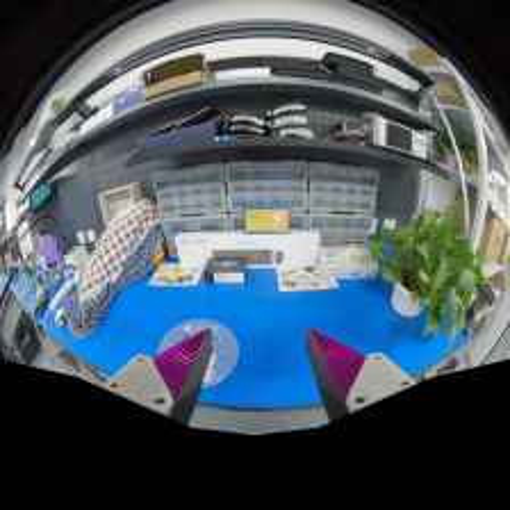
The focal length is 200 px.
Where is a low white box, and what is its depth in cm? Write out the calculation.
Pixel: (297, 249)
Endpoints: (178, 251), (317, 248)
Size in the image = sqrt((317 - 178)^2 + (251 - 248)^2) = 139 px
True size: about 52.3 cm
Depth = focal length * true size / size in the image = 200 * 52.3 / 139 = 75.3 cm
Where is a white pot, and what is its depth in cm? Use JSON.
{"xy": [401, 303], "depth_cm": 46.7}
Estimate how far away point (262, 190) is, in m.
0.67
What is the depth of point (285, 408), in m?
0.32
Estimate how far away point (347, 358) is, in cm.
9.9
